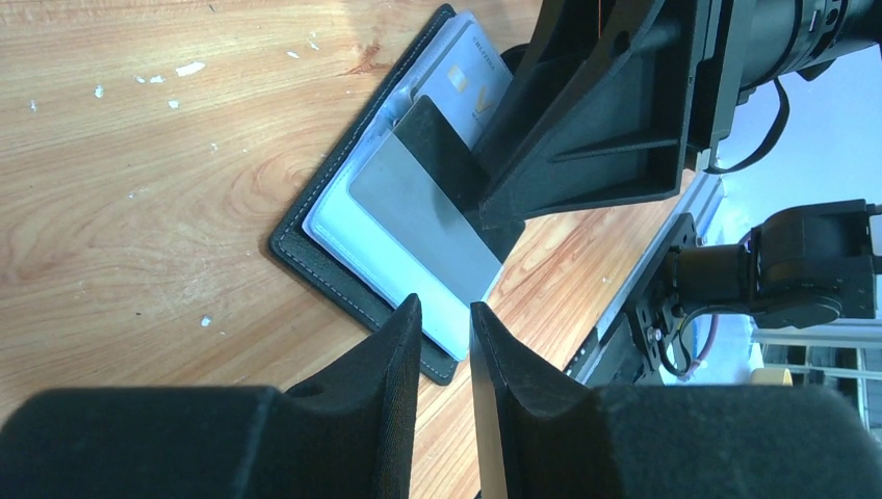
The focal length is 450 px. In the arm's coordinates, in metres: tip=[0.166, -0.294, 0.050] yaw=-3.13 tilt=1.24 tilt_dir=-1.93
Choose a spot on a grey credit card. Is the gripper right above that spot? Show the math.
Grey credit card: at (396, 191)
Going straight down, the gripper lands at: (368, 314)
Gap right in the picture ≈ -0.001 m
Gap up in the picture ≈ 0.046 m
Picture right, in the arm's axes = (cos(yaw), sin(yaw)) = (cos(-3.13), sin(-3.13)) = (-1.000, -0.012)
Picture up, in the arm's axes = (-sin(yaw), cos(yaw)) = (0.012, -1.000)
Move = gap right * picture right + gap up * picture up = -0.001 * (-1.000, -0.012) + 0.046 * (0.012, -1.000) = (0.002, -0.046) m
Goal = tip + move = (0.166, -0.294) + (0.002, -0.046) = (0.168, -0.340) m
Distance to move = sqrt(0.002^2 + (-0.046)^2) = 0.046 m
Lined up (within 0.02 m)? 0.046 >= 0.02, so no
